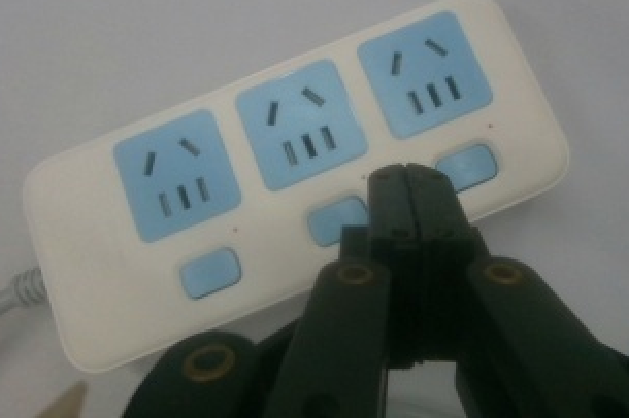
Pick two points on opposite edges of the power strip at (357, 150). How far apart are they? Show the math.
Real span: about 16.3 cm
Edges: (47, 278), (535, 78)
Apparent span = sqrt((535 - 47)^2 + (278 - 78)^2) = 527 px
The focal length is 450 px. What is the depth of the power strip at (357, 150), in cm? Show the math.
Depth = focal length * real span / apparent span = 450 * 16.3 / 527 = 13.9 cm
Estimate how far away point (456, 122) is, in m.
0.138
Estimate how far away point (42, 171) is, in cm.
14.2
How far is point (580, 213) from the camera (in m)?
0.162
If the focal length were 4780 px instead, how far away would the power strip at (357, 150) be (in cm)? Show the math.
Depth = focal length * real span / apparent span = 4780 * 16.3 / 527 = 147.8 cm
